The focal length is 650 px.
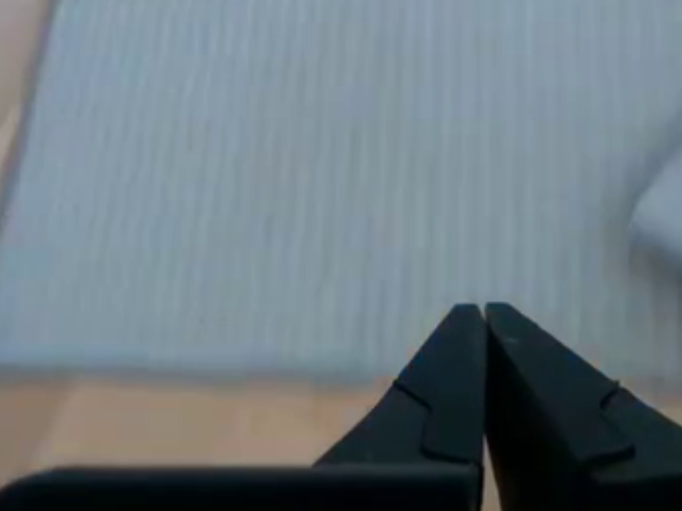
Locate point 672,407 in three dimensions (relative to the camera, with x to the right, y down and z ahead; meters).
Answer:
(0.098, 0.045, 0.185)

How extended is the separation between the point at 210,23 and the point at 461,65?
107 mm

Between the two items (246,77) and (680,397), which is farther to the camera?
(246,77)

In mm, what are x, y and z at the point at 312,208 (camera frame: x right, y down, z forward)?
(-9, -17, 235)

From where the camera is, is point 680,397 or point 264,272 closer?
point 680,397

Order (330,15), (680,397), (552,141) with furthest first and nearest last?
1. (330,15)
2. (552,141)
3. (680,397)

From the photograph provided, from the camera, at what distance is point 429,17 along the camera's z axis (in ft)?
0.789

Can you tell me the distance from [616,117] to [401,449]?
0.184 metres

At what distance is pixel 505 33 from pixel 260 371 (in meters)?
0.148

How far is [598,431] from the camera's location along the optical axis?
0.064m

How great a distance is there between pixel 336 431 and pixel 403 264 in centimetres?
5.8

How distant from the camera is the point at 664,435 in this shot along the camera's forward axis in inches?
2.46

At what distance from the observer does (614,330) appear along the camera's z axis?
194mm

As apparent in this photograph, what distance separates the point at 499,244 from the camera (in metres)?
0.211

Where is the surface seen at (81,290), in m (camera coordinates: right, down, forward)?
(-0.095, 0.013, 0.254)

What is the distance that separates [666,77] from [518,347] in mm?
167

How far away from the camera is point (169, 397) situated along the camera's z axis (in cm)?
23.3

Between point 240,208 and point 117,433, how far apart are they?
0.088 m

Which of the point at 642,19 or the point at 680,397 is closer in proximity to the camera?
the point at 680,397

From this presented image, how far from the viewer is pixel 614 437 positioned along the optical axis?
63 millimetres

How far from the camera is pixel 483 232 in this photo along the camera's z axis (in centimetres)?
21.4

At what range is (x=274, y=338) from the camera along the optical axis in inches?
8.93

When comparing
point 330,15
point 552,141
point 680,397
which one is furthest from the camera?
point 330,15
